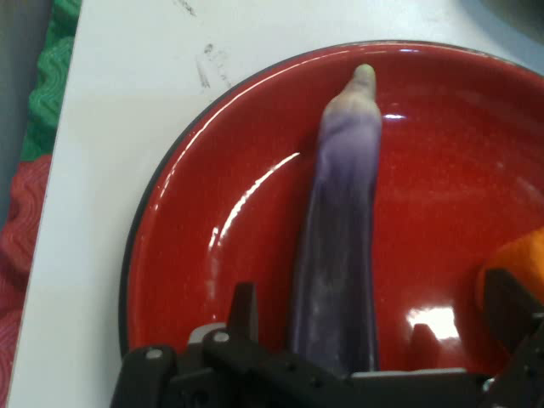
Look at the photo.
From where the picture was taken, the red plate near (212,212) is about 24.2 cm away.
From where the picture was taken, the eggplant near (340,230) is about 21.4 cm away.
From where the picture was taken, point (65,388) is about 21.5 cm away.
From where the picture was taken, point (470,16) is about 32.2 cm away.
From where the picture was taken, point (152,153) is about 26.7 cm away.
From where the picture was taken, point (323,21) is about 31.5 cm away.
